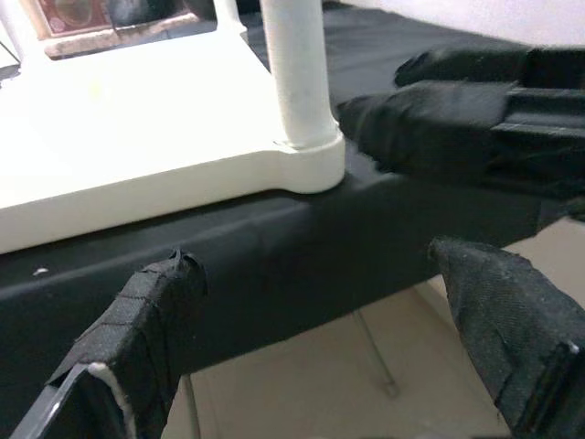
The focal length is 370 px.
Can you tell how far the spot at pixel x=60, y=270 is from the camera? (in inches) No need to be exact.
9in
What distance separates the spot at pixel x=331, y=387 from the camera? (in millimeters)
812mm
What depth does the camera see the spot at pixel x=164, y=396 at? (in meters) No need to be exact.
0.08m
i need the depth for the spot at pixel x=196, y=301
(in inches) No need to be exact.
4in
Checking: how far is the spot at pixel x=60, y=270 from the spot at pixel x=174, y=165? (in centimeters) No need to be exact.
9cm
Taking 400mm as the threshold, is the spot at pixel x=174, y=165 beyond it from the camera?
nope
